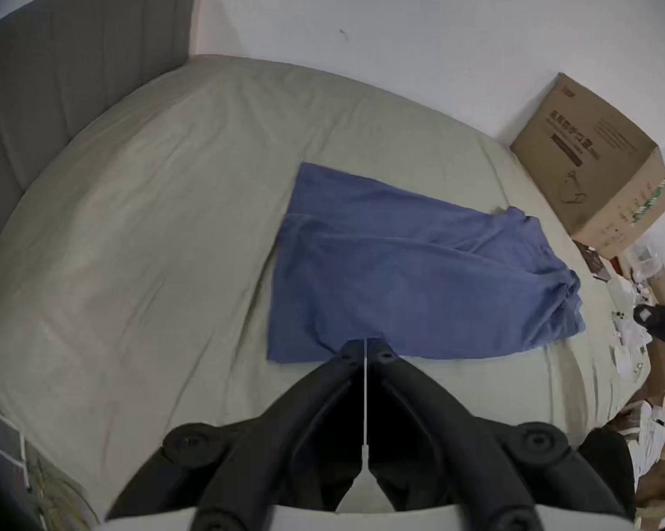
Input: For this image, is the camera closer to the spot at (292, 372) or not, when compared with the spot at (333, 211)? Return a boolean.
Output: true
Input: For this image, is the camera closer to the spot at (462, 391) or not, when compared with the spot at (232, 204)? Return a boolean.
Output: true
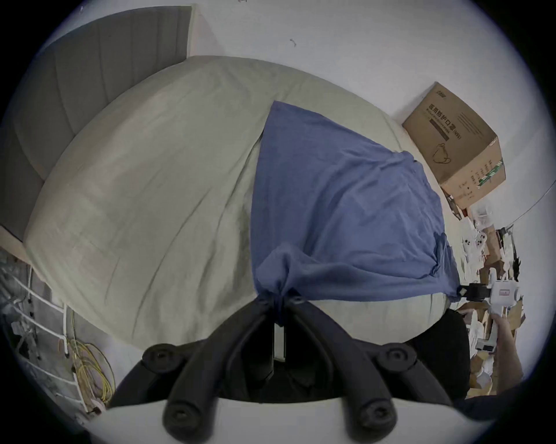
Input: For this image, is the camera closer to the spot at (211, 227) or not, when compared with the spot at (311, 149)? Return a boolean.
Output: true
Input: For this image, is the camera closer to the spot at (330, 325) or not, when compared with the spot at (222, 151)? Return a boolean.
Output: true
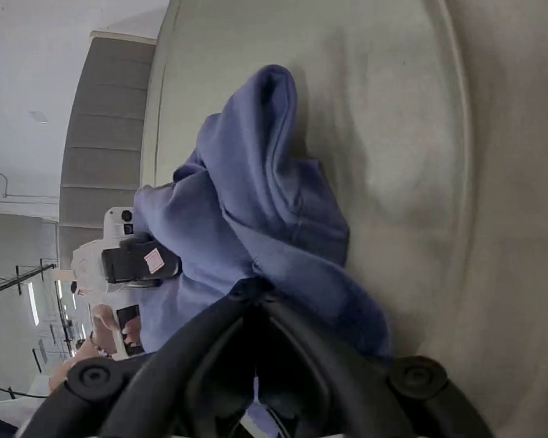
Input: For this image, is the camera closer to the spot at (165, 140) or not, when compared with the spot at (65, 55)? Return a boolean.
Output: true
Input: For this image, is the camera closer to the spot at (101, 346) or not, when compared with the spot at (150, 28)? Return a boolean.
Output: true
